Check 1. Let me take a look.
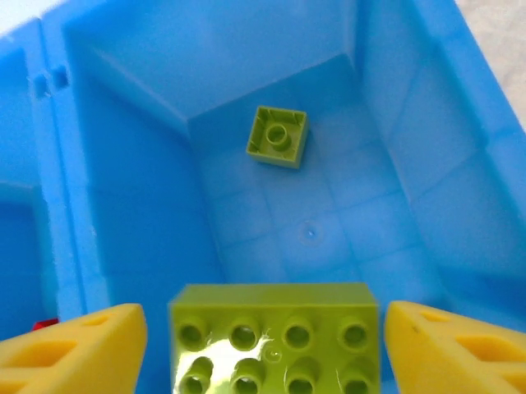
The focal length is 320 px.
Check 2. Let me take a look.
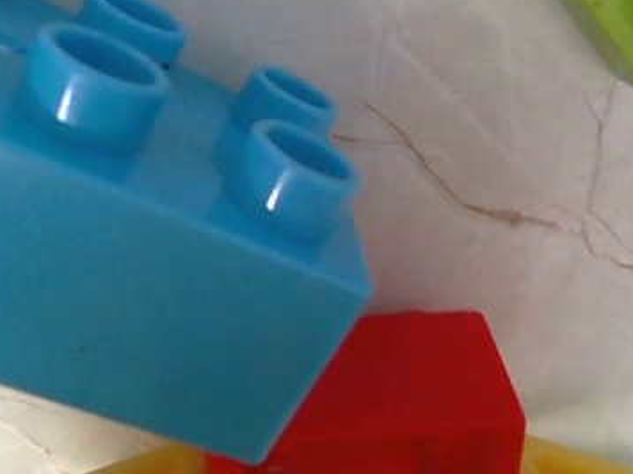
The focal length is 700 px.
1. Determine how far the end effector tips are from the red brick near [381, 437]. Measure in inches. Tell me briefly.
About 1.1 inches.
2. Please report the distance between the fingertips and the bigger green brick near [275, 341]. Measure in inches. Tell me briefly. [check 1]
Roughly 0.3 inches.
